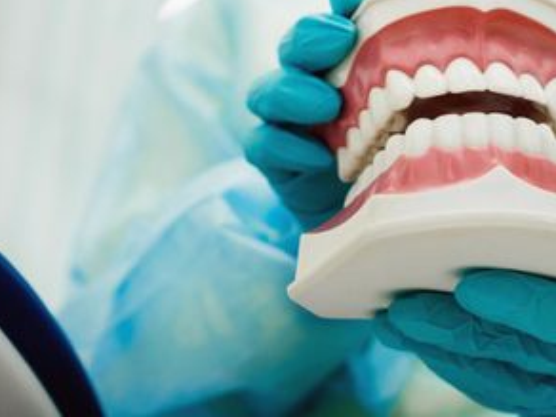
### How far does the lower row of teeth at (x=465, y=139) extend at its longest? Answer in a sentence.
The longest side of the lower row of teeth at (x=465, y=139) is approximately 7.1 cm.

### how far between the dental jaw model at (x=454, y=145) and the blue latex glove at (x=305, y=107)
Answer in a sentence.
A straight line from the dental jaw model at (x=454, y=145) to the blue latex glove at (x=305, y=107) would be 8.3 cm long.

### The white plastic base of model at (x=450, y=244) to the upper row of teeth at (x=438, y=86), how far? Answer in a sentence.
Going straight from the white plastic base of model at (x=450, y=244) to the upper row of teeth at (x=438, y=86) covers 5.8 cm.

